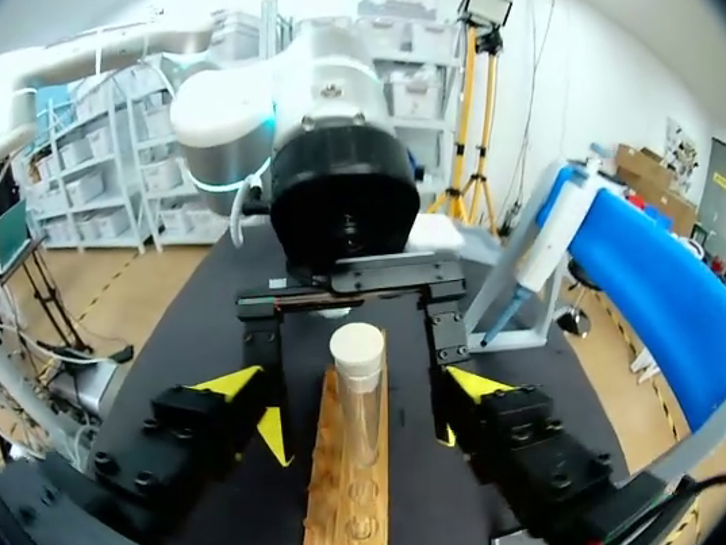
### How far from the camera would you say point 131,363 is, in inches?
I'd say 44.2 in.

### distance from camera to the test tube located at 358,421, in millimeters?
138 mm, roughly.

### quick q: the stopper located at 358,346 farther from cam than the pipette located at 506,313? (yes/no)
No.

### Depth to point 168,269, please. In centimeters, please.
About 183.3 cm.

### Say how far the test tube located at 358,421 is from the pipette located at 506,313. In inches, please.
About 7.6 in.

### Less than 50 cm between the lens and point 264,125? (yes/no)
Yes.

